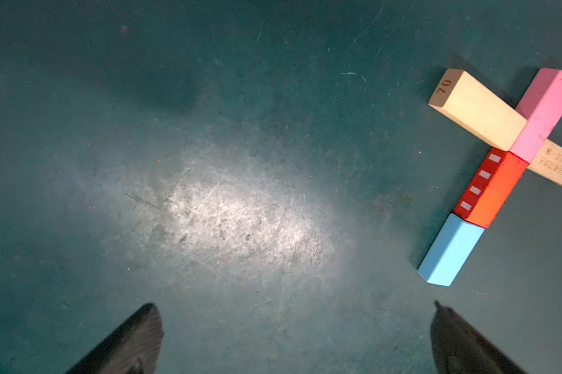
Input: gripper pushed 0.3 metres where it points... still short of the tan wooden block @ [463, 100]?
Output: No
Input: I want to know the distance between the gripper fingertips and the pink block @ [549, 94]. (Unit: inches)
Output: ~8.7 inches
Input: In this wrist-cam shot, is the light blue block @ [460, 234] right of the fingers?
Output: Yes
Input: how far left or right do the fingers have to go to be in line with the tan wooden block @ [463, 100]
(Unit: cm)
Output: Right: 10.5 centimetres
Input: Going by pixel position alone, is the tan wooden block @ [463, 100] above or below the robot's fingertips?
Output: Above
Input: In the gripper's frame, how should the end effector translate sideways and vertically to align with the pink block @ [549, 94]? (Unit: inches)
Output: Right: 6.8 inches, then up: 1.7 inches
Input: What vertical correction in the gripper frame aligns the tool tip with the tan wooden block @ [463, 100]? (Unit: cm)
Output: Up: 4.3 centimetres
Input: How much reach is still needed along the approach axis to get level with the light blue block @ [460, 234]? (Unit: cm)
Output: ~11.1 centimetres
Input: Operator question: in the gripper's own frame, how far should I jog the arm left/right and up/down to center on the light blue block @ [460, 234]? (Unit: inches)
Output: Right: 5.0 inches, then down: 2.1 inches
